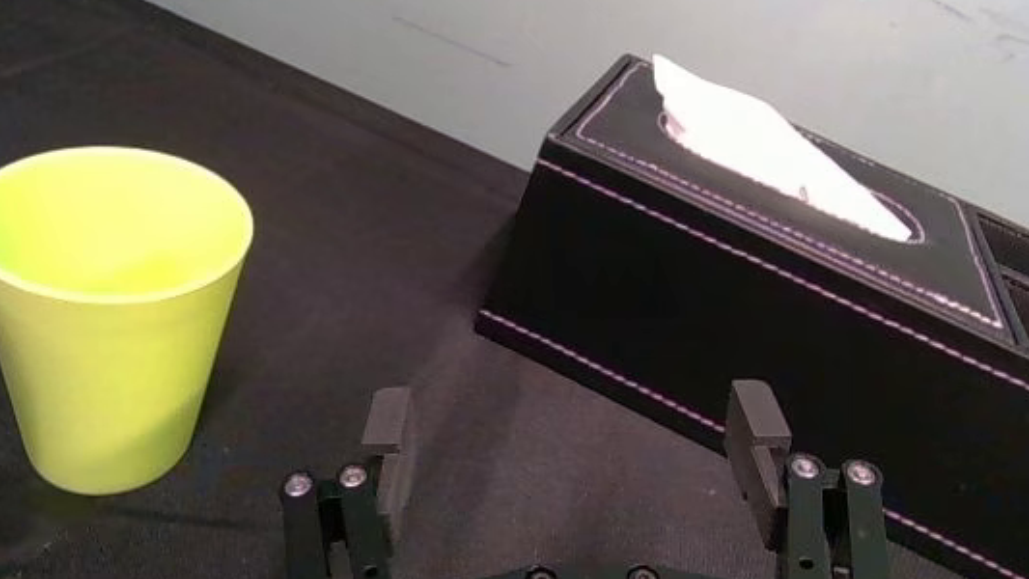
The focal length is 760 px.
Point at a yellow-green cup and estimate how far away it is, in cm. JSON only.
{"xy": [105, 251], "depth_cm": 21.5}
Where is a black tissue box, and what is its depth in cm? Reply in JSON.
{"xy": [960, 358], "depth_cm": 24.9}
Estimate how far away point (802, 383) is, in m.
0.274
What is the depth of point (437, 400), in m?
0.280
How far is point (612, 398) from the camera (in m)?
0.307
